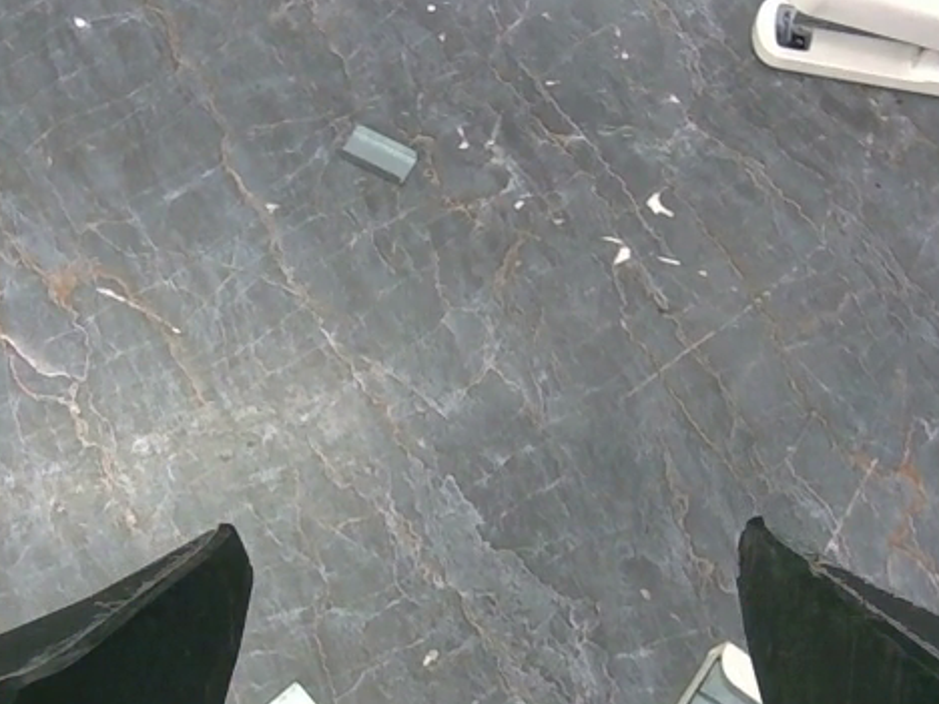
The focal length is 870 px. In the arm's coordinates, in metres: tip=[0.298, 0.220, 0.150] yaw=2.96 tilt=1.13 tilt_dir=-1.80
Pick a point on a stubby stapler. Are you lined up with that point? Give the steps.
Stubby stapler: at (931, 29)
Where the gripper would land if lowered vertically: (451, 602)
Gap right in the picture ~ 0.167 m
Gap up in the picture ~ 0.200 m
Picture right, in the arm's axes = (cos(yaw), sin(yaw)) = (cos(2.96), sin(2.96)) = (-0.984, 0.181)
Picture up, in the arm's axes = (-sin(yaw), cos(yaw)) = (-0.181, -0.984)
Move = gap right * picture right + gap up * picture up = 0.167 * (-0.984, 0.181) + 0.200 * (-0.181, -0.984) = (-0.201, -0.167) m
New position = tip + move = (0.298, 0.220) + (-0.201, -0.167) = (0.097, 0.053) m
Length of the move = sqrt((-0.201)**2 + (-0.167)**2) = 0.261 m
Lined up (within 0.02 m)? 0.261 >= 0.02, so no
